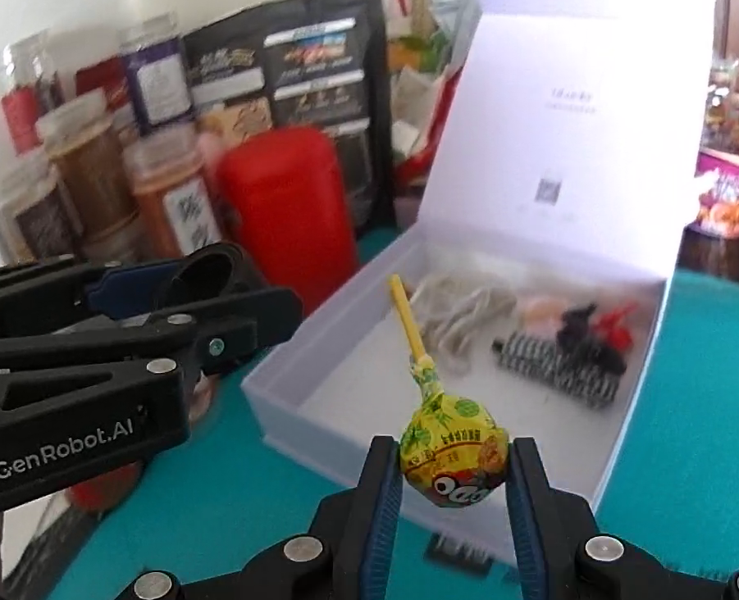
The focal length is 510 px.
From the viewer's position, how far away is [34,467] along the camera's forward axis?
0.079 meters

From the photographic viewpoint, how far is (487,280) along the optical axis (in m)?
0.423

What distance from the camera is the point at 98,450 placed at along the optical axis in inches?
3.49

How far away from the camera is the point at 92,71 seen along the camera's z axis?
39.1cm

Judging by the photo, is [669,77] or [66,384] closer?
[66,384]

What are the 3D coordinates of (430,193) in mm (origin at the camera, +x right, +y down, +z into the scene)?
(51, -92, 431)

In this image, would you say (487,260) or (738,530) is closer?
(738,530)

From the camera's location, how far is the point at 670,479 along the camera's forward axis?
9.91 inches

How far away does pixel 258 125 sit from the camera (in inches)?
17.87

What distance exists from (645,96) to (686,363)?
0.213 metres

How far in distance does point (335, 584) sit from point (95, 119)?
35.4cm

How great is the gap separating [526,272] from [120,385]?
1.158ft

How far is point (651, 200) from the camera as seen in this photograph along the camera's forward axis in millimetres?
326

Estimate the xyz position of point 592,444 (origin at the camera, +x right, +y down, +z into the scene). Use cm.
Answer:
(13.8, 9.1, 28.5)

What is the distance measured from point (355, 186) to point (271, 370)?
23.5cm

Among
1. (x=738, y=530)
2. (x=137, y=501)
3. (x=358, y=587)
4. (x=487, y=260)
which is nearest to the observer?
(x=358, y=587)

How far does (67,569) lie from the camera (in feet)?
0.895

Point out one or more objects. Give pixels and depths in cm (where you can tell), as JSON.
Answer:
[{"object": "yellow lollipop", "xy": [455, 463], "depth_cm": 10.1}, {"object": "box", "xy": [342, 415]}]
